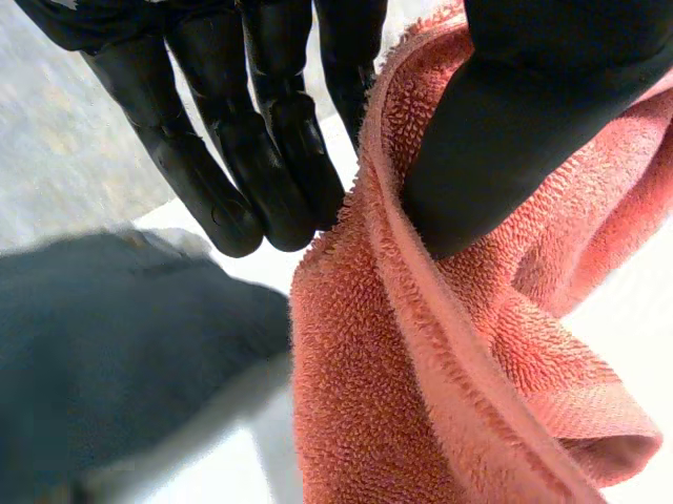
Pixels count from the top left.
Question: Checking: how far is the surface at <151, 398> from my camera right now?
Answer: about 8.6in

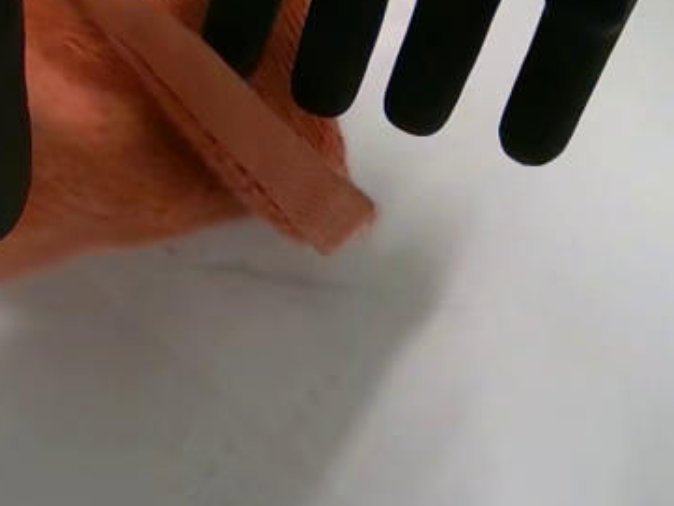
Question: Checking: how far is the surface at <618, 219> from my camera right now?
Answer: about 11.1in

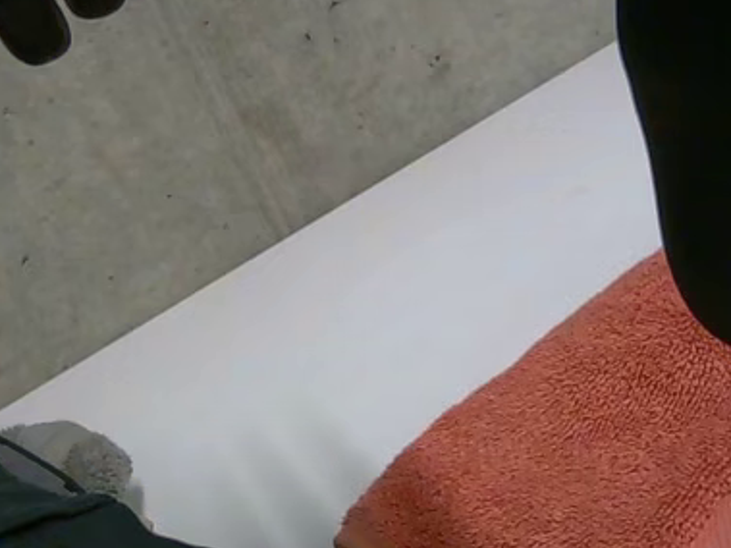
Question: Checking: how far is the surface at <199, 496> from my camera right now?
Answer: about 15.3in

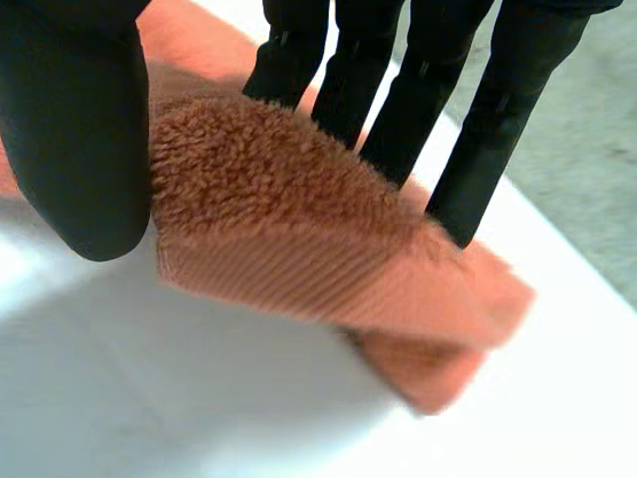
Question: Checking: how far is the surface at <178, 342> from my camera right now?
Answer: about 6.4in

